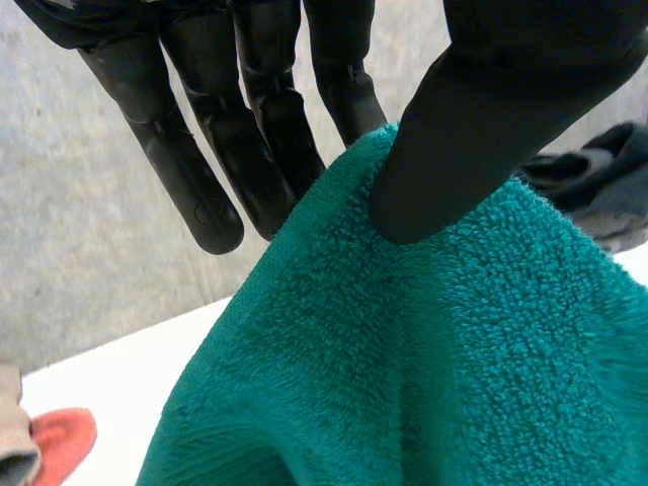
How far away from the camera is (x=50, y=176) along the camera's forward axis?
506mm

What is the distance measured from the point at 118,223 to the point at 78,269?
0.08m

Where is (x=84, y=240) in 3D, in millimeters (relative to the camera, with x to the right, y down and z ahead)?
(-326, -8, 535)

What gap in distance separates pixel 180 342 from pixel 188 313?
107mm

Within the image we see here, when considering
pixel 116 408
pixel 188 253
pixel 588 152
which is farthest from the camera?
pixel 188 253

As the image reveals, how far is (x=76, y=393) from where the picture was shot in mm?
438

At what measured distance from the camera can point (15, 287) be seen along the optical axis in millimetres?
501

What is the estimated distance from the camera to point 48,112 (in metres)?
0.50

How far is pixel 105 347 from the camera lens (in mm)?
551

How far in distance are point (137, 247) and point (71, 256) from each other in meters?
0.08

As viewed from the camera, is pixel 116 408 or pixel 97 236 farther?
pixel 97 236

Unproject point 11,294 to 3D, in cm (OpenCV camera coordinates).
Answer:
(-39.8, 6.1, 50.0)

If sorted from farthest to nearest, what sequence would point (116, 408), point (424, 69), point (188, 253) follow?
point (424, 69) → point (188, 253) → point (116, 408)

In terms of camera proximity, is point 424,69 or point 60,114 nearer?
point 60,114

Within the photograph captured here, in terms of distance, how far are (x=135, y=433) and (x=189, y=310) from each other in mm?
293

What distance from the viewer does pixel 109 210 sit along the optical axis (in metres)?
0.55

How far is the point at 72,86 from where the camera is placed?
507mm

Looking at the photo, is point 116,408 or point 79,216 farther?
point 79,216

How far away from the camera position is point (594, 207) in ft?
1.57

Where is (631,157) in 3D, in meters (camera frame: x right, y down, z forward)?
(0.362, -0.105, 0.465)

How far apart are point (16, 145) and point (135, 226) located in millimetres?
166

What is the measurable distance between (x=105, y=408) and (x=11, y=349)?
0.22m

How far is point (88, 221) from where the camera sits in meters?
0.54
